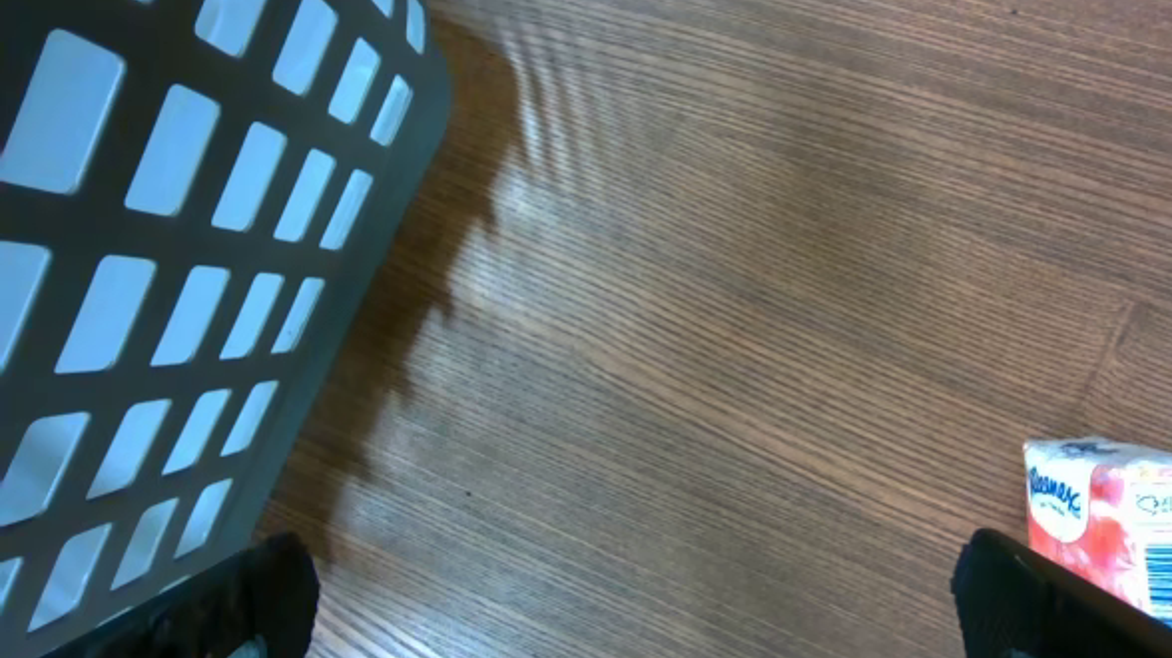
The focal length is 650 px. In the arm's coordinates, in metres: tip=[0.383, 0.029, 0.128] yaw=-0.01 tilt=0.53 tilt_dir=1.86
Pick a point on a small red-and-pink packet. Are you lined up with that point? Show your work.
Small red-and-pink packet: pixel (1131, 505)
Going straight down, the gripper lands at: (702, 453)
Offset right in the image ≈ 0.112 m
Offset up in the image ≈ -0.003 m
Image right, in the arm's axes = (cos(yaw), sin(yaw)) = (cos(-0.01), sin(-0.01)) = (1.000, -0.010)
Image up, in the arm's axes = (-sin(yaw), cos(yaw)) = (0.010, 1.000)
Move = offset right × image right + offset up × image up = 0.112 × (1.000, -0.010) + (-0.003) × (0.010, 1.000) = (0.112, -0.004) m
Target = tip + move = (0.383, 0.029) + (0.112, -0.004) = (0.495, 0.025) m
Distance to move = √(0.112² + (-0.004)²) = 0.112 m
Lined up (within 0.02 m)? 0.112 ≥ 0.02, so no
